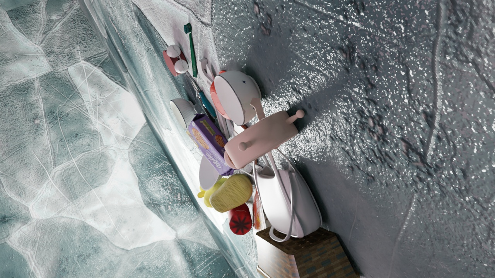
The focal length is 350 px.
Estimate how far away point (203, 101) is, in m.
1.062
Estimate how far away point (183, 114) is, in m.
1.228
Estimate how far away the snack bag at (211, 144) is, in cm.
106.4
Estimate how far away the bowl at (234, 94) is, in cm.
72.1
